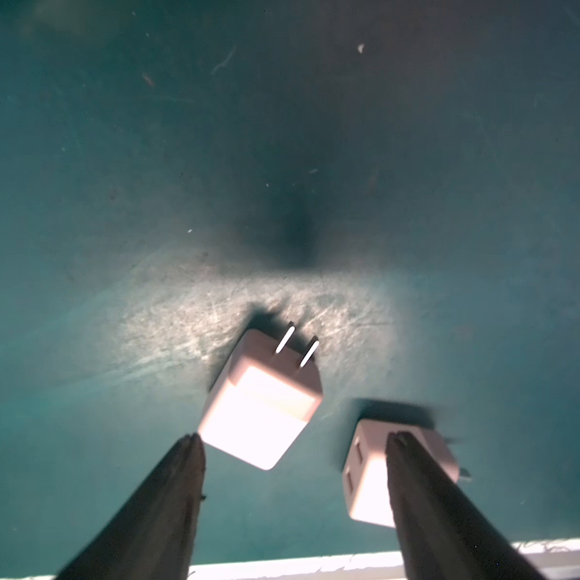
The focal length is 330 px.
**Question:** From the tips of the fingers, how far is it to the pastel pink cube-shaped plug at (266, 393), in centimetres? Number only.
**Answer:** 4.0

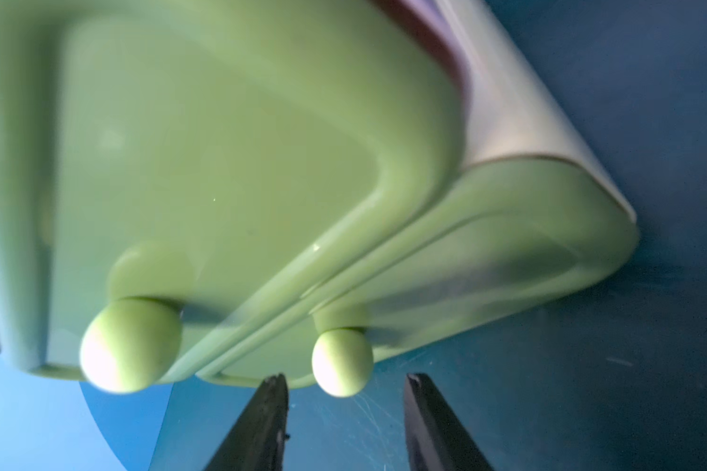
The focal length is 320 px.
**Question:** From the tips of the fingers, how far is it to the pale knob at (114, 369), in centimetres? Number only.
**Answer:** 5.9

